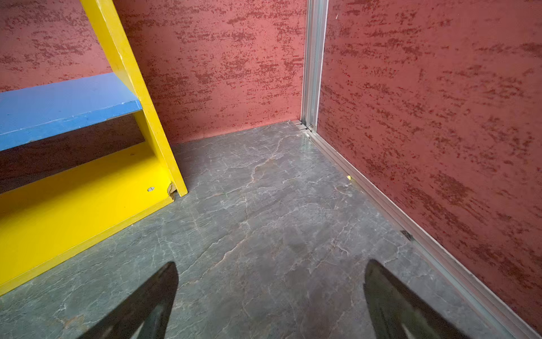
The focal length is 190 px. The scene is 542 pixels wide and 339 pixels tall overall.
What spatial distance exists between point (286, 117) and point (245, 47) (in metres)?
0.19

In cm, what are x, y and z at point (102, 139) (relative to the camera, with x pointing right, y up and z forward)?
(-35.2, 5.1, 40.6)

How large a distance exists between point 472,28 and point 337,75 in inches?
8.71

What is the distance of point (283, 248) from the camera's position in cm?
22.3

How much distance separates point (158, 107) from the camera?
401 millimetres

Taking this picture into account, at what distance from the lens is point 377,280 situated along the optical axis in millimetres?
85

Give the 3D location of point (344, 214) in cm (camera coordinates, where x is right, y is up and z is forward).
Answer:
(10.3, -6.3, 25.4)

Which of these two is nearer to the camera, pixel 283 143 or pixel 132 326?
pixel 132 326

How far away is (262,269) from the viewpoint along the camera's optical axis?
206mm

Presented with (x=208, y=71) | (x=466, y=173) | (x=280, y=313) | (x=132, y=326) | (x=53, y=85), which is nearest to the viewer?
(x=132, y=326)

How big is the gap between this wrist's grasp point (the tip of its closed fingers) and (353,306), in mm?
136

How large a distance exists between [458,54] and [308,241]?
0.25m

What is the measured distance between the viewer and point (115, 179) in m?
0.32

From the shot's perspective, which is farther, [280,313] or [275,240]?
[275,240]

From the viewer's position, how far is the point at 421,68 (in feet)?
0.79

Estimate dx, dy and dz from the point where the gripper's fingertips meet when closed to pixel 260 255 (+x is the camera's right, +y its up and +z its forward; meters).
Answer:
(-0.006, -0.047, 0.124)

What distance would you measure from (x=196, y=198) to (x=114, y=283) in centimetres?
12.6

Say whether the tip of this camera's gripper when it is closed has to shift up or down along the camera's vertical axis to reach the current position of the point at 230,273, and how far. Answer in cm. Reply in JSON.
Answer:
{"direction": "down", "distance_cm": 5.9}

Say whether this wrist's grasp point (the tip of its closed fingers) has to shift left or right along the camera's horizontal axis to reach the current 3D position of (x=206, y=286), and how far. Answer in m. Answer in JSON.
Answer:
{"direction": "left", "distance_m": 0.062}

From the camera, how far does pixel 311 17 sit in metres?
0.40

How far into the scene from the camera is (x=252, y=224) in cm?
25.1

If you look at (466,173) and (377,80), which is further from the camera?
(377,80)

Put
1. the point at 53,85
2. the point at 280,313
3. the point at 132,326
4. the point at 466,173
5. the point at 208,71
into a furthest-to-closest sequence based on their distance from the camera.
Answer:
the point at 208,71
the point at 53,85
the point at 466,173
the point at 280,313
the point at 132,326

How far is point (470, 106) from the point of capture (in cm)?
20.4

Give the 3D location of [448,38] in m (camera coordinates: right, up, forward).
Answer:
(0.200, 0.130, 0.209)

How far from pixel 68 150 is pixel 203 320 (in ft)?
1.47

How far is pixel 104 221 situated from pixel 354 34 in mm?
471
